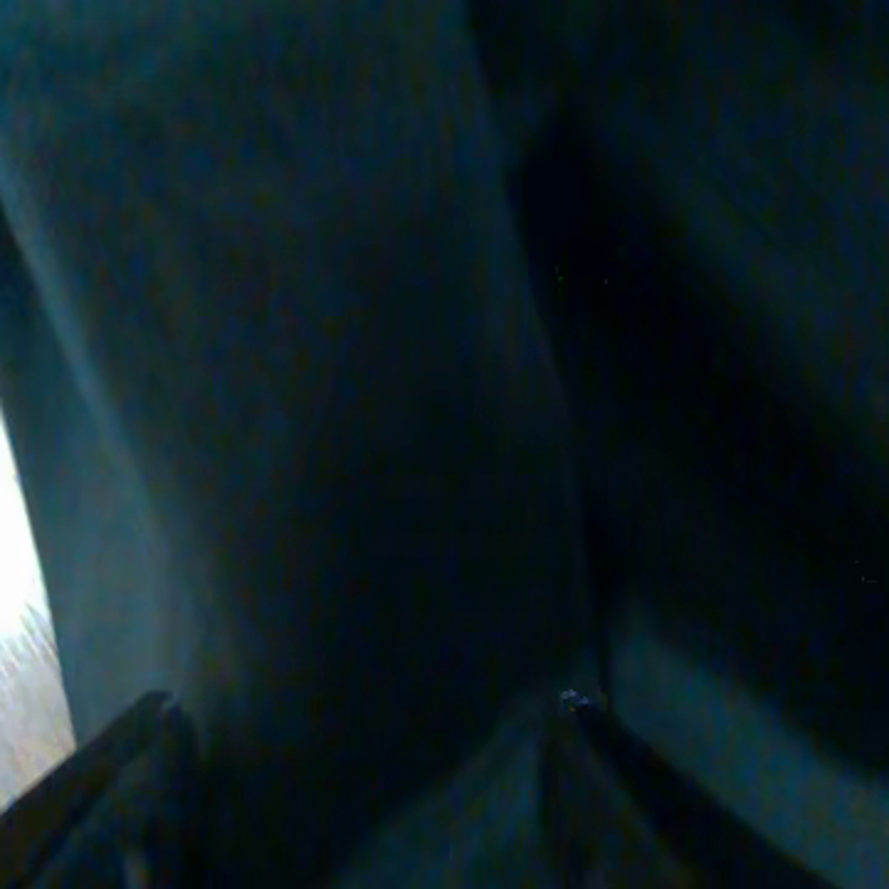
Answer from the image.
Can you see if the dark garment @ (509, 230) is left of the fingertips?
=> No
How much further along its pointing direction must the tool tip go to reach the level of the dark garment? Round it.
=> Approximately 0.10 metres
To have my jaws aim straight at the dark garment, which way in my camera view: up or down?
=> Up
